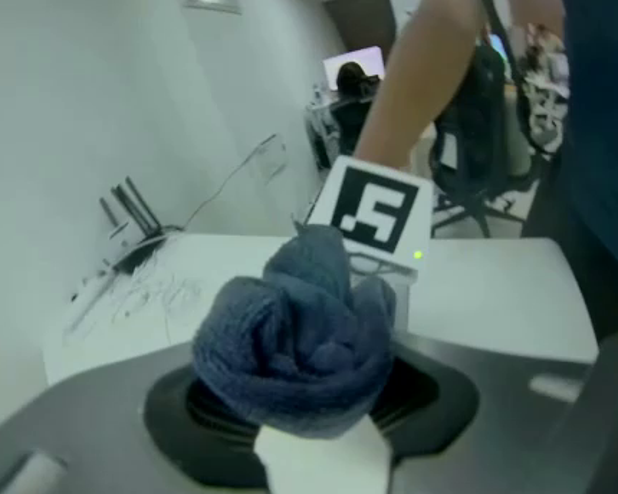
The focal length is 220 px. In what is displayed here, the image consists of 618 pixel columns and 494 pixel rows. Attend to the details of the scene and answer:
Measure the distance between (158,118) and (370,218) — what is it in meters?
1.043

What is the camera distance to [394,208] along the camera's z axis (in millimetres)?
135

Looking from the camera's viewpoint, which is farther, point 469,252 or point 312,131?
point 312,131

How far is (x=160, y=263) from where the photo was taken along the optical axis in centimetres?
52.0

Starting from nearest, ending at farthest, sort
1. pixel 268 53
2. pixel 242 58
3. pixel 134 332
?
pixel 134 332, pixel 242 58, pixel 268 53

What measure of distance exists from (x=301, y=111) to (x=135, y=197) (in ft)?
4.638

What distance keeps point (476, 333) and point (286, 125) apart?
4.772ft

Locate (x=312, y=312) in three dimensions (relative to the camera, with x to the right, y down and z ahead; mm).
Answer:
(1, 25, 81)

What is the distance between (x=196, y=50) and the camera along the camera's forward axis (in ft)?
2.030

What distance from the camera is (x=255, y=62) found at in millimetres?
960

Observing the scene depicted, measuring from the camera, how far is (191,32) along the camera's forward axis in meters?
0.573

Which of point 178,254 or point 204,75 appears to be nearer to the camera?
point 178,254

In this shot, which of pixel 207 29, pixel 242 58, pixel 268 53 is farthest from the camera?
pixel 268 53

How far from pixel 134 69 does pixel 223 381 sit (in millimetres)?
1133

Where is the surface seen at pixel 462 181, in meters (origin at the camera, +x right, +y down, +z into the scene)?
(0.679, -0.272, 0.821)

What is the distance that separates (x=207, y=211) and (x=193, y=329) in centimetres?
67.6

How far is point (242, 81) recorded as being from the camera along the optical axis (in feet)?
2.926

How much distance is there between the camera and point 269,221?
119.2 cm

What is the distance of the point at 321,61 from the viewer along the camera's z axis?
1835mm

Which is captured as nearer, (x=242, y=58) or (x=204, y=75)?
(x=204, y=75)

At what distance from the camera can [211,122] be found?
2.657ft

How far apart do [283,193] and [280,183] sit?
0.066 meters

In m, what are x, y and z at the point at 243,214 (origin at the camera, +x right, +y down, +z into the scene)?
(-0.327, -0.159, 1.042)
